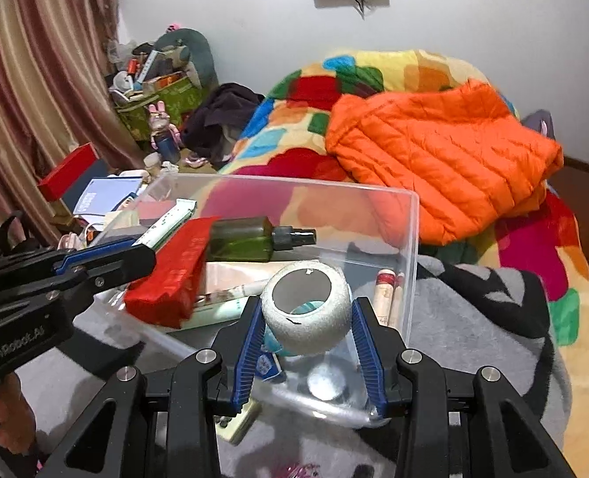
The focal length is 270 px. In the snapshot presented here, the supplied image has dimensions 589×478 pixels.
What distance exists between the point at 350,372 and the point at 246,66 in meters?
1.839

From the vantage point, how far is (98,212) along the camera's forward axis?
2.326 feet

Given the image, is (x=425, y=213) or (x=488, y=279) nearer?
(x=488, y=279)

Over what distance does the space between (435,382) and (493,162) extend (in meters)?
0.406

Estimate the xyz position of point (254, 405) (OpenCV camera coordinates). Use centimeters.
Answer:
(-2.7, 10.9, 15.3)

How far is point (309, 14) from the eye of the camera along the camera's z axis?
115.3cm

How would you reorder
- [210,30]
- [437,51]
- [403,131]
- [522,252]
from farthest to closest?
[210,30] → [437,51] → [403,131] → [522,252]

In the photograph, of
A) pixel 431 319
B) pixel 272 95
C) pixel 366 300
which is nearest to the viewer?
pixel 366 300

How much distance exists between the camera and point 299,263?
0.407 ft

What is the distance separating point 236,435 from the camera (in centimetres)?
13.3

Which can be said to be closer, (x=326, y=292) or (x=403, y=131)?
(x=326, y=292)

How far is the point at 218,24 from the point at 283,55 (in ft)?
1.651

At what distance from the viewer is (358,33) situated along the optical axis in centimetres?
117.5

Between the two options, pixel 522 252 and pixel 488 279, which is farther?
pixel 522 252

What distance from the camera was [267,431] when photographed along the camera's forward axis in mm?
144

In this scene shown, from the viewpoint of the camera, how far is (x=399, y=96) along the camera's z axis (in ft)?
1.510

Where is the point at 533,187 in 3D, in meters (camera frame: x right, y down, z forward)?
(0.377, -0.082, 0.298)

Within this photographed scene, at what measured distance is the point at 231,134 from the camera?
2.929 ft

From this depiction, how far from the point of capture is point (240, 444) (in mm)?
138

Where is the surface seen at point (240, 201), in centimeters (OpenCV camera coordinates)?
(-5.2, -3.5, 25.4)

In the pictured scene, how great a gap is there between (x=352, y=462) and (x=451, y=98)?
1.900 feet

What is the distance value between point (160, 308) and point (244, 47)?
1.769m

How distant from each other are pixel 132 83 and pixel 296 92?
151.1 centimetres
